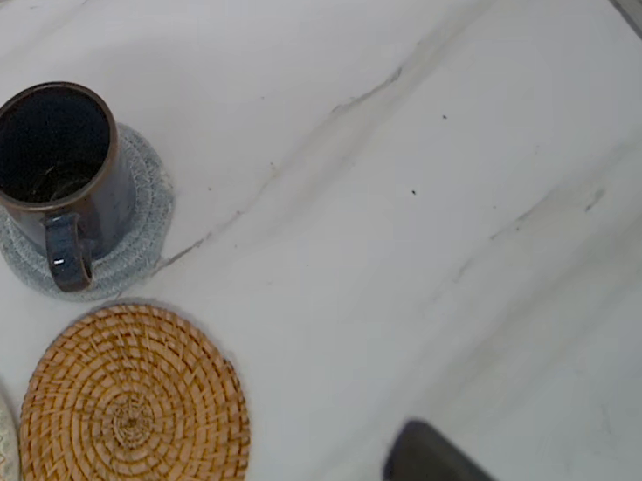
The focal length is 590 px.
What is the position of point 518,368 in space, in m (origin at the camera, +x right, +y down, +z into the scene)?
(0.077, 0.048, 0.321)

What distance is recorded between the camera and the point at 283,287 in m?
0.319

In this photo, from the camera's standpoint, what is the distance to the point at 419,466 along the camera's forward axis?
106 millimetres

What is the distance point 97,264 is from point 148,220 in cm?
3.5

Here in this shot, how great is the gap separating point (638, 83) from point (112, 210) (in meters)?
0.290

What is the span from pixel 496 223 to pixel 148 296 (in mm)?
176

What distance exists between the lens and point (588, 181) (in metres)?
0.362

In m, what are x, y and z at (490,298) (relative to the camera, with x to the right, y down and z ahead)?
(0.071, 0.022, 0.332)

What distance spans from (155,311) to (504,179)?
19.1cm

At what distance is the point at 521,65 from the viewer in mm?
387

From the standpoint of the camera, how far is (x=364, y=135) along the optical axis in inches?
14.11

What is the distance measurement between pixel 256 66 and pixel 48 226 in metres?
0.184

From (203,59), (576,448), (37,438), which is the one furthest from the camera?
(203,59)

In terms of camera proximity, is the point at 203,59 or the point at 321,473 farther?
the point at 203,59

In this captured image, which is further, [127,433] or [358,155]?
[358,155]

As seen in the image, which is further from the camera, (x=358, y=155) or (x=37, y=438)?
(x=358, y=155)

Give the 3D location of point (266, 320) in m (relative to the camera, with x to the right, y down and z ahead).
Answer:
(-0.029, 0.036, 0.312)

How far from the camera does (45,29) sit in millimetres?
364

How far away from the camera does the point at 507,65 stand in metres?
0.386

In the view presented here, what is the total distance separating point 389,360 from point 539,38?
0.203m

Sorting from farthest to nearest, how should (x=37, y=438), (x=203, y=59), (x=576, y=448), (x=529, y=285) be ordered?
(x=203, y=59)
(x=529, y=285)
(x=576, y=448)
(x=37, y=438)

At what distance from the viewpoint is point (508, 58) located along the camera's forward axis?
388mm

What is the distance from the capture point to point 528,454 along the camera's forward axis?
309 millimetres
